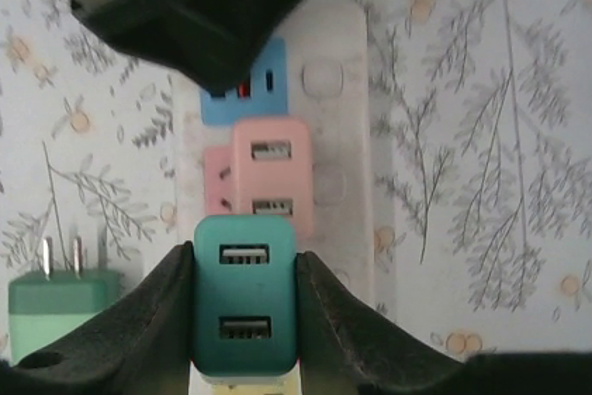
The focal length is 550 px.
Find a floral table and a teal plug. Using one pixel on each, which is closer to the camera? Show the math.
Floral table: at (504, 137), depth ≈ 24.9 cm
Teal plug: at (243, 326), depth ≈ 13.1 cm
Comparison: 13.1 < 24.9
Answer: teal plug
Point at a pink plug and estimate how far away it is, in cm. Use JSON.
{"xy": [272, 169], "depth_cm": 17.7}
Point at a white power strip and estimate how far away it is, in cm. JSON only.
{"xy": [342, 124], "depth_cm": 23.1}
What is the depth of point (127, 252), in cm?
24.8
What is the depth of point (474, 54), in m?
0.248
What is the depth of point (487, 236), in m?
0.250
